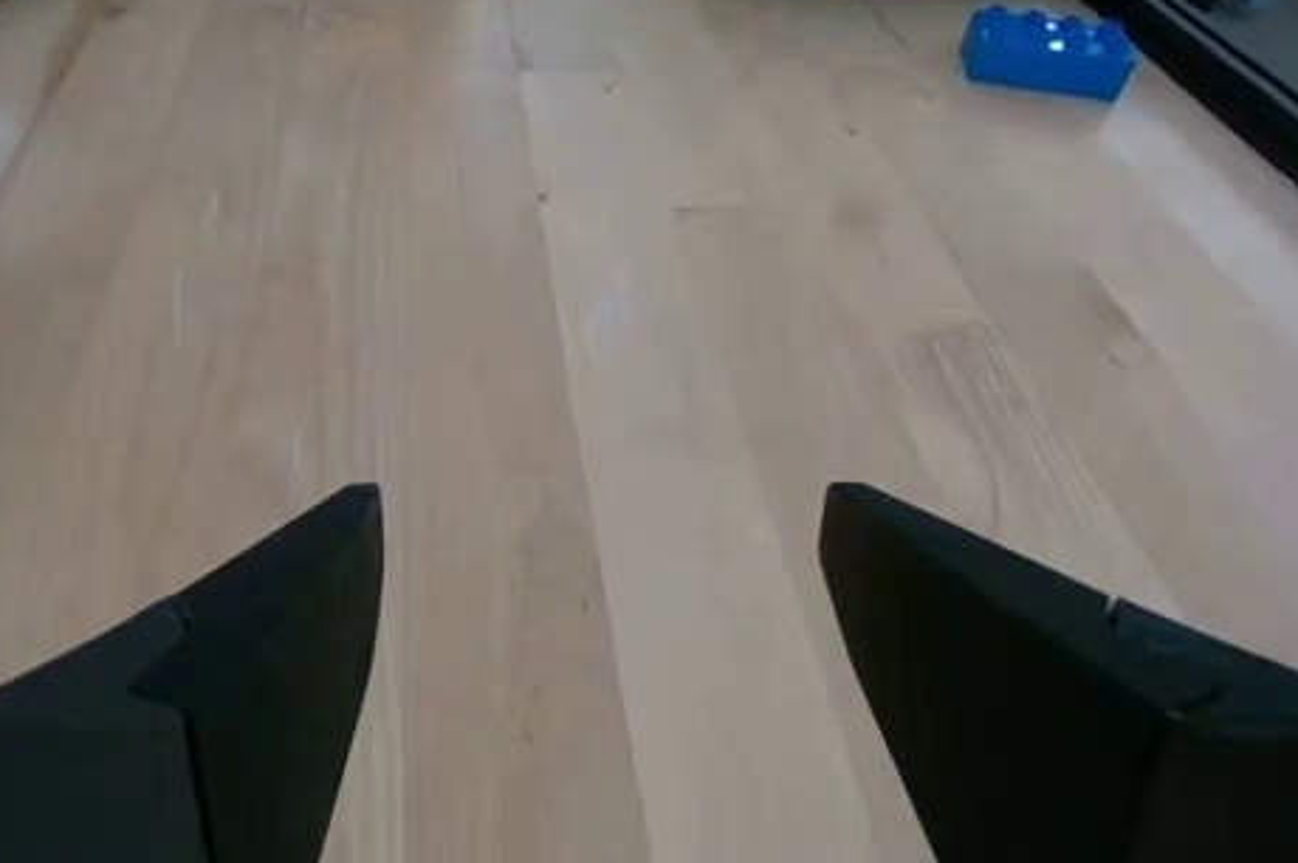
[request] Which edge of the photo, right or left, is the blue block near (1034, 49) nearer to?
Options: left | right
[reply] right
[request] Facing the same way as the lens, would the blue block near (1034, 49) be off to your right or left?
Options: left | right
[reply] right
